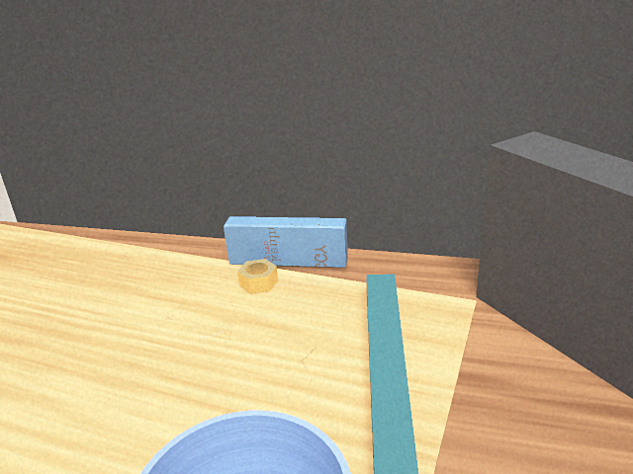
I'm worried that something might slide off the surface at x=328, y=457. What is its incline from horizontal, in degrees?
83

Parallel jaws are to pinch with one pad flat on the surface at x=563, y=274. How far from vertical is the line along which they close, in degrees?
90

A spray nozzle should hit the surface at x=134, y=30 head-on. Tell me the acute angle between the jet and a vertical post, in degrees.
90

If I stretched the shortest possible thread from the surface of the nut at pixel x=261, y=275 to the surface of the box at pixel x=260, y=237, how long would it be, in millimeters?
7

